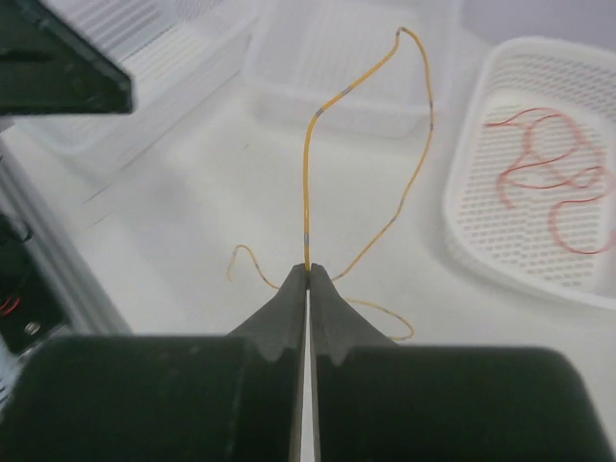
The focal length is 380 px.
[request] Is pixel column 418, row 214 at a shallower depth than pixel column 368, row 330? (yes/no)
[reply] No
[request] Along the viewing direction, how far away is pixel column 476, row 337? In inches, please.
[reply] 17.8
[request] How far is pixel column 148, row 213 from me, looking through this camera? In inches, please.
[reply] 20.3
[request] Is the separation between pixel column 585, row 130 and the camera under 40 inches? (yes/no)
[reply] Yes
[request] Next, the distance between pixel column 368, row 330 and pixel column 340, row 232. In inches, please.
[reply] 16.4
